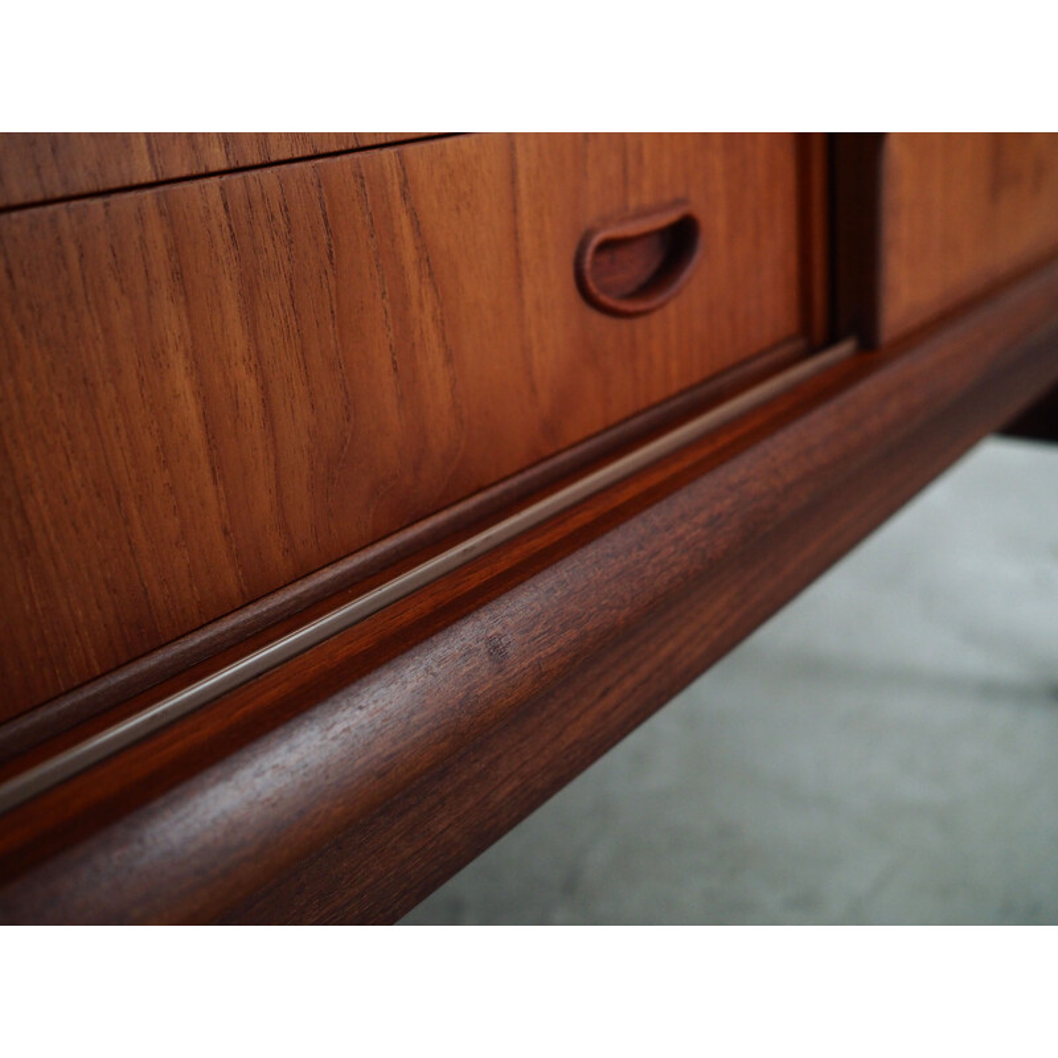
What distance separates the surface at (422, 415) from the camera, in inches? approx. 26.1 inches
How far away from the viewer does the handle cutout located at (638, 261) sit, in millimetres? approx. 757 millimetres
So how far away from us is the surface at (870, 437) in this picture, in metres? approx. 0.804 metres
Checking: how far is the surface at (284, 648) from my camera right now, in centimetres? approx. 60.7 centimetres
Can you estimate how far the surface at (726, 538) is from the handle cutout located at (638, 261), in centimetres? approx. 14.1 centimetres
